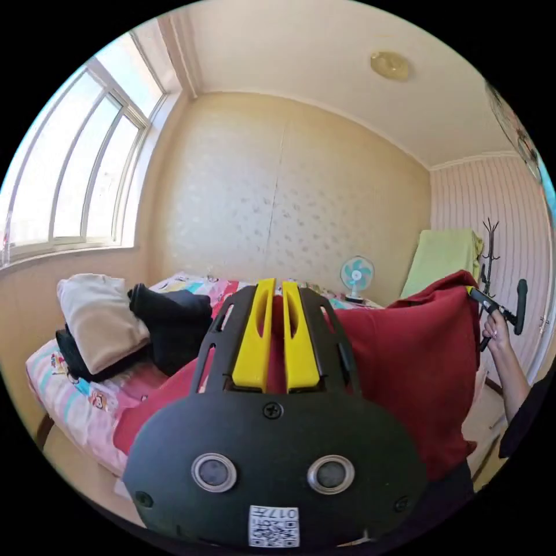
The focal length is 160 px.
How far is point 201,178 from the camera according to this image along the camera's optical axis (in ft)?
5.624

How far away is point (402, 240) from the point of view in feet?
7.279

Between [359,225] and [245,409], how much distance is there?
2.472 meters

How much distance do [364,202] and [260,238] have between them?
1552mm

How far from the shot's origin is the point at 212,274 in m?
2.089

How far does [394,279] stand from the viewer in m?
2.386

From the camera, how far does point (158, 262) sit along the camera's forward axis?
6.466 ft

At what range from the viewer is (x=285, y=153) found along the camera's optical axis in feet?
5.623

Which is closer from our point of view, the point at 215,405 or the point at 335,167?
the point at 215,405

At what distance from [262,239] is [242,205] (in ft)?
1.618

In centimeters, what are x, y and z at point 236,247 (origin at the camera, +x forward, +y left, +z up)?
(201.4, 57.8, 47.8)

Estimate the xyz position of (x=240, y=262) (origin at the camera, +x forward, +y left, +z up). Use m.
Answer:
(2.071, 0.534, 0.290)

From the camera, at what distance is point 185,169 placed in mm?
1651

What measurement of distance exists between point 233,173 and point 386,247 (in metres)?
2.439

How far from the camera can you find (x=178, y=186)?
5.619 feet

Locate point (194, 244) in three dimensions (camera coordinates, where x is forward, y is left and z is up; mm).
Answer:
(1958, 1143, 526)

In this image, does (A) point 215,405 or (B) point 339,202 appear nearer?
(A) point 215,405

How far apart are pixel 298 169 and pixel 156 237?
2150 millimetres

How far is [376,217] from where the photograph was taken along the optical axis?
2059mm

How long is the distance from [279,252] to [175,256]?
1452 millimetres
